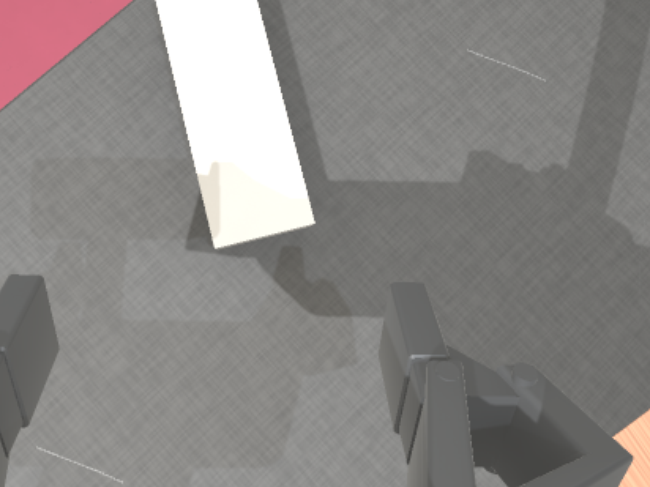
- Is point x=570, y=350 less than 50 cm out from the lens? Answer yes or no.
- yes
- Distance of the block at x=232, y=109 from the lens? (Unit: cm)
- 23.2 cm
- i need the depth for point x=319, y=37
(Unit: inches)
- 10.2 in
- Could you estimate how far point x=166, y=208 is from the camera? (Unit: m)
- 0.249 m
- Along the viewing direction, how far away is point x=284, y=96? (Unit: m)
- 0.257 m
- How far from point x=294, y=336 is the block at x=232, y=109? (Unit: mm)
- 99 mm
